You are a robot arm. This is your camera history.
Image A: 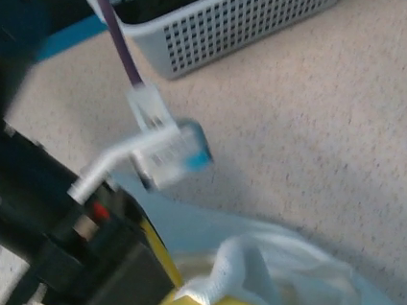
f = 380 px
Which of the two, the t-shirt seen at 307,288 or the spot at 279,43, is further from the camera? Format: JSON {"estimate": "spot at 279,43"}
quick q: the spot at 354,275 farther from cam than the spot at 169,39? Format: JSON {"estimate": false}
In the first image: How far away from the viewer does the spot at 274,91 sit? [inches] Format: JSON {"estimate_in": 17.9}
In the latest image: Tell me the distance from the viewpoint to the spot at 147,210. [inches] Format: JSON {"estimate_in": 14.8}
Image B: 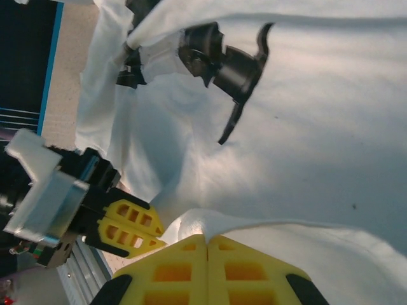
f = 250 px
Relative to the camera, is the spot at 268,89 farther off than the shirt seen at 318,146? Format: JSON {"estimate": true}
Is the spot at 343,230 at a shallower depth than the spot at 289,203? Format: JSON {"estimate": true}
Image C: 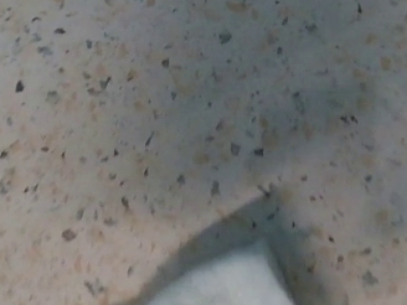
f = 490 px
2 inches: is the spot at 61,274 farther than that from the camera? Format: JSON {"estimate": true}
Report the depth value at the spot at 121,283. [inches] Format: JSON {"estimate_in": 5.0}
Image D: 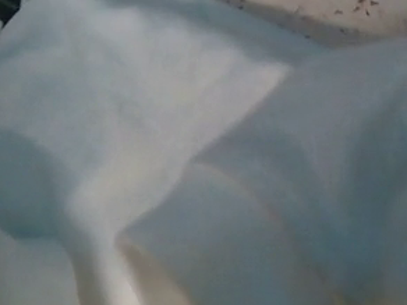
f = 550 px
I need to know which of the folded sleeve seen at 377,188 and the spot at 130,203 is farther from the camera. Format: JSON {"estimate": "spot at 130,203"}
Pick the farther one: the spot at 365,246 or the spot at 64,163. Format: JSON {"estimate": "spot at 64,163"}
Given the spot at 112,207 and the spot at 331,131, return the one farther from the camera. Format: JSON {"estimate": "spot at 112,207"}
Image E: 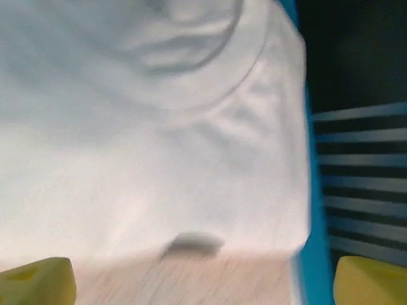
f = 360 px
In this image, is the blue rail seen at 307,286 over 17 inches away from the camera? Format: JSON {"estimate": false}
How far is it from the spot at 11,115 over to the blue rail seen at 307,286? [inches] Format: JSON {"estimate_in": 10.3}
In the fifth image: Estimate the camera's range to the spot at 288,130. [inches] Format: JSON {"estimate_in": 9.3}
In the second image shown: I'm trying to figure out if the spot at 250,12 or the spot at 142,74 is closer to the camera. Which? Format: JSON {"estimate": "spot at 250,12"}
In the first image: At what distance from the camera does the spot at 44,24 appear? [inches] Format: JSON {"estimate_in": 6.4}
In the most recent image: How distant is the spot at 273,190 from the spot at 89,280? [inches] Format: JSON {"estimate_in": 4.8}
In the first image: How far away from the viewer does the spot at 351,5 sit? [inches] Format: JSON {"estimate_in": 21.3}
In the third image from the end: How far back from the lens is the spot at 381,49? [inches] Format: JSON {"estimate_in": 4.3}
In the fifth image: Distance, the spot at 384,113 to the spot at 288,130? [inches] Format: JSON {"estimate_in": 3.0}
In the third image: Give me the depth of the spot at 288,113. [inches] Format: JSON {"estimate_in": 4.5}
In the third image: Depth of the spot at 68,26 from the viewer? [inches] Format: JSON {"estimate_in": 5.0}
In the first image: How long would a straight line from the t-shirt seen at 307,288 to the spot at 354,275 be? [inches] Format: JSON {"estimate_in": 1.7}
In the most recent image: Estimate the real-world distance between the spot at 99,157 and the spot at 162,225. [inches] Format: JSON {"estimate_in": 2.0}
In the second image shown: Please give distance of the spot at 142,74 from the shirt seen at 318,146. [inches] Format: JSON {"estimate_in": 9.7}
